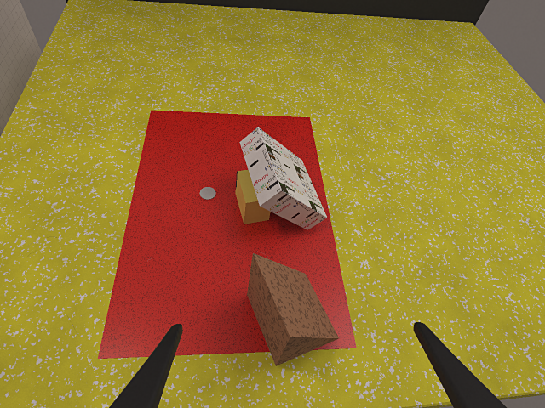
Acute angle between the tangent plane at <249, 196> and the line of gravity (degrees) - 89°
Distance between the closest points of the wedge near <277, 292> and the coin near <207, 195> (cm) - 14.8 centimeters
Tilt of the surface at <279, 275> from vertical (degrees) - 38°
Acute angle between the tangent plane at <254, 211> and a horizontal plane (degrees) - 90°
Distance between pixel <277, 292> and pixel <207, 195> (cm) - 21.4 centimeters
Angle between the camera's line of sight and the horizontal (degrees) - 52°
